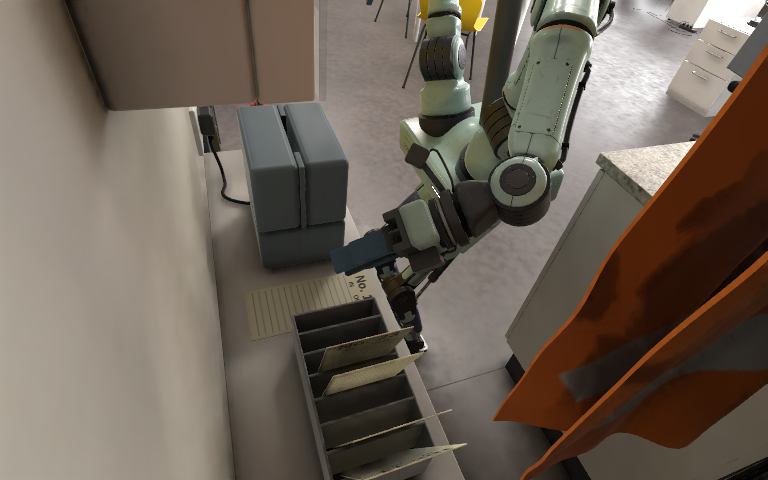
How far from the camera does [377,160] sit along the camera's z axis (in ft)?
8.142

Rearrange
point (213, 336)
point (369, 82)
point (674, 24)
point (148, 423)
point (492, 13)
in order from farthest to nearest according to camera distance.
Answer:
point (674, 24), point (492, 13), point (369, 82), point (213, 336), point (148, 423)

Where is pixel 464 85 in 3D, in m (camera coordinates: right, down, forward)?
(0.212, -0.407, 1.106)

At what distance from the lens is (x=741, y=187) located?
102mm

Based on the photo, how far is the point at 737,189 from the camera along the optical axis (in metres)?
0.102

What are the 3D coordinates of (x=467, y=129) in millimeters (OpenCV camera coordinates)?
(213, -282, 1070)

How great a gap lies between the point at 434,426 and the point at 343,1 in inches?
194.74

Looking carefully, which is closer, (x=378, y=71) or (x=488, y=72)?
(x=488, y=72)

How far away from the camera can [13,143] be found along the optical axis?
108 millimetres

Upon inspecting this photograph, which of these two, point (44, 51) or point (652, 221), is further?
point (44, 51)

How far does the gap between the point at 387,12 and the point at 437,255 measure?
4653mm

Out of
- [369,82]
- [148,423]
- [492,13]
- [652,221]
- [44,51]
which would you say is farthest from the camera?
[492,13]

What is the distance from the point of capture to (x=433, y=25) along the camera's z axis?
1.068 metres

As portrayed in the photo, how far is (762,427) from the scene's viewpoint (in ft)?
2.572

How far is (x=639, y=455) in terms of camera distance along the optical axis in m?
1.065

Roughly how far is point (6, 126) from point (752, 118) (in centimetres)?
17.1

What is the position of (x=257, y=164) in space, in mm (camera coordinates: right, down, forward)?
(-160, -95, 529)

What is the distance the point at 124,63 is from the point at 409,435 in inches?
16.47

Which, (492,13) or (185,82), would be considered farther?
(492,13)

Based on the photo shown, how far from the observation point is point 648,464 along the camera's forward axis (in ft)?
3.423

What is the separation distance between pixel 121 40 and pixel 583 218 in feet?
3.713

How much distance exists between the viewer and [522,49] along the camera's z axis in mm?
4097

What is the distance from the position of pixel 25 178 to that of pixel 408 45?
162.96 inches
